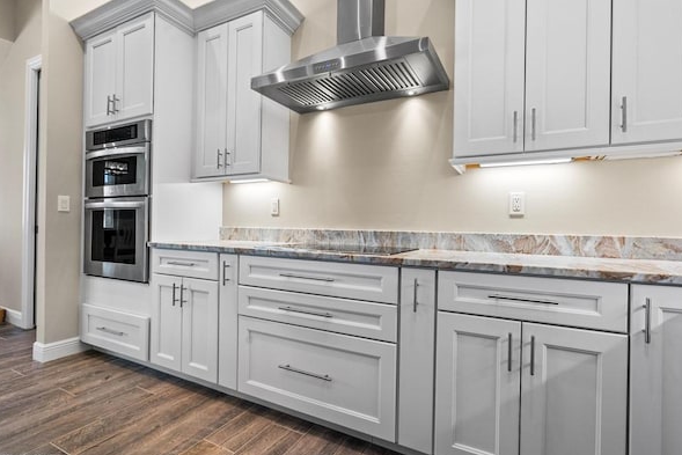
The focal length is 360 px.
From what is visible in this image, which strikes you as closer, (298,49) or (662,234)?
(662,234)

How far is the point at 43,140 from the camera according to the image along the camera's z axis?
264 cm

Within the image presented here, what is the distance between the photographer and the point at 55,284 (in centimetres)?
268

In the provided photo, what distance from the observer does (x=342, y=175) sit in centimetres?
246

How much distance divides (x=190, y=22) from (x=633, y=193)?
9.73 ft

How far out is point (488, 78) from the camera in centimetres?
171

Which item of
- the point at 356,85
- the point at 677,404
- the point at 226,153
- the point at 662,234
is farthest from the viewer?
the point at 226,153

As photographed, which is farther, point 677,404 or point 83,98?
point 83,98

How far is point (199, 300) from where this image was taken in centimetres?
217

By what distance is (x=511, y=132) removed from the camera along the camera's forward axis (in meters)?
1.66

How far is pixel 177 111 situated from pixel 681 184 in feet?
9.66

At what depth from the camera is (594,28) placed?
1.51 metres

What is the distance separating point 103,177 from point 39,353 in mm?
1336

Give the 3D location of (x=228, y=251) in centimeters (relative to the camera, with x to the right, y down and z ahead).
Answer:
(-63, 14, 203)

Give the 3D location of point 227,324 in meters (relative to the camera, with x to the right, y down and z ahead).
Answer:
(-0.63, 0.54, 2.04)

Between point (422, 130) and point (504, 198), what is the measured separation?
2.07 feet

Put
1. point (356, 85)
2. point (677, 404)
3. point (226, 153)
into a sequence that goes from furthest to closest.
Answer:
point (226, 153) > point (356, 85) > point (677, 404)

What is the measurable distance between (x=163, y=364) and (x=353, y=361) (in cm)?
139

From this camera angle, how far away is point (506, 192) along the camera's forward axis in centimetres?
197

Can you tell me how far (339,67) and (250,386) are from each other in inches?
68.1

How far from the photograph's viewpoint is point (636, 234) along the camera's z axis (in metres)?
1.70

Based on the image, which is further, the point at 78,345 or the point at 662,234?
the point at 78,345

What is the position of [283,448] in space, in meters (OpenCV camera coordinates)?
(-0.26, 1.01, 1.66)
